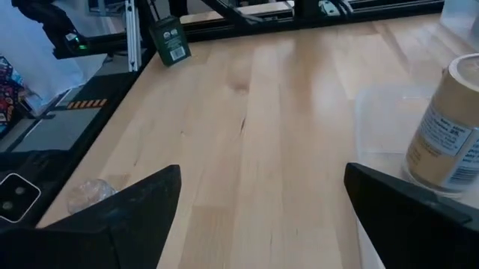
**Compute the distance along the gripper's forward axis from the finger tips to the tan cylinder at column 450, row 138. Measure in centimeters. No need to be exact.**
7 cm.

**Where does the tan cylinder at column 450, row 138 sit, left or right, with respect to the gripper?**
Right.

